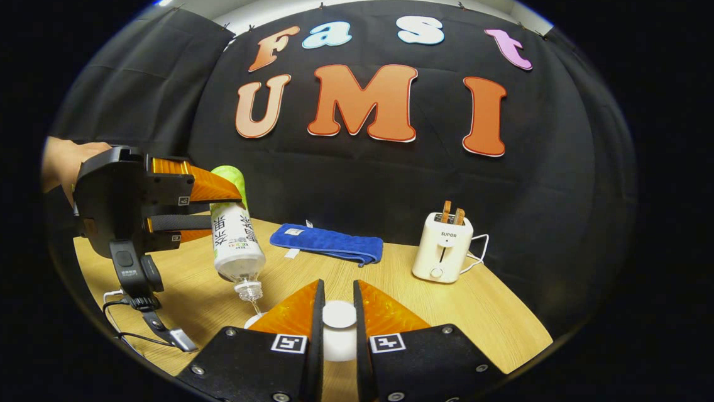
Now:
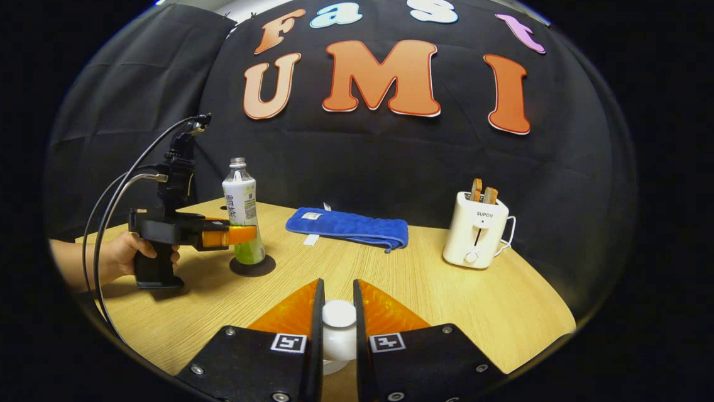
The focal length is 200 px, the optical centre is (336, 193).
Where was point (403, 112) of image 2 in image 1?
[381, 137]
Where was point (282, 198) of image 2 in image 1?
[268, 214]
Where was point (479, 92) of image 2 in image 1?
[455, 116]
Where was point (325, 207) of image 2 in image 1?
[307, 224]
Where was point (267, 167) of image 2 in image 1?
[255, 184]
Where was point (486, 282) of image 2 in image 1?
[451, 296]
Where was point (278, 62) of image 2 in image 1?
[269, 82]
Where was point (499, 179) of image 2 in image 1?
[471, 200]
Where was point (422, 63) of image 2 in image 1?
[402, 89]
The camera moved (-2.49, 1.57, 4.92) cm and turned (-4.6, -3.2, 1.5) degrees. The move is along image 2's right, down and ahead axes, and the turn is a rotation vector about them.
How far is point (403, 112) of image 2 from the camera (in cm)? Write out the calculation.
Same point in image 1: (381, 137)
Lens distortion: too large to triangulate
Depth by eye ≈ 46.7 cm
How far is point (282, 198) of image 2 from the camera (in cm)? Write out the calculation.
Same point in image 1: (268, 214)
Lens distortion: small
Without the rotation = (268, 214) rotated by (4.6, 3.2, -1.5) degrees = (281, 199)
Parallax in x = 281 − 282 = -1 px, too small to triangulate
Depth by eye ≈ 69.1 cm
